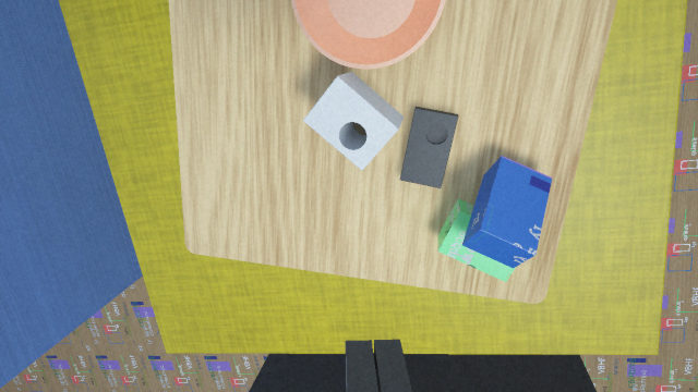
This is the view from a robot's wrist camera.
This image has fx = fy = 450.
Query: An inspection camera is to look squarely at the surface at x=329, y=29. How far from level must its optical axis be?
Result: 41 deg
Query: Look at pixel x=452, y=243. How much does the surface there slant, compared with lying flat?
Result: 0 deg
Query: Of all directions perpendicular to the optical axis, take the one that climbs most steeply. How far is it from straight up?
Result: 69 deg
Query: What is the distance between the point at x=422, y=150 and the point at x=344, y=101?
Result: 10cm
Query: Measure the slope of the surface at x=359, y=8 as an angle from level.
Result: 0 deg
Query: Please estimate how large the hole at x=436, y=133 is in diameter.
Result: 2cm
